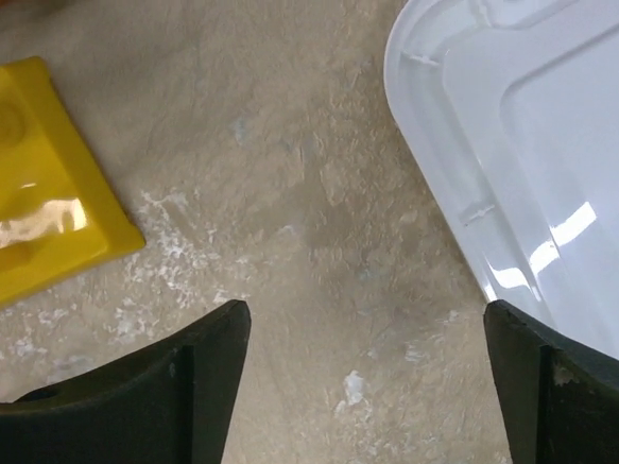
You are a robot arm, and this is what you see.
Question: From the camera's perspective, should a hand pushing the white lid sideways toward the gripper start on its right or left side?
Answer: Right

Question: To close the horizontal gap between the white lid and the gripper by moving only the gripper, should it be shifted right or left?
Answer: Right

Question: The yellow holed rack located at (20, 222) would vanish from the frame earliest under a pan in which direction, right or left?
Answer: Right

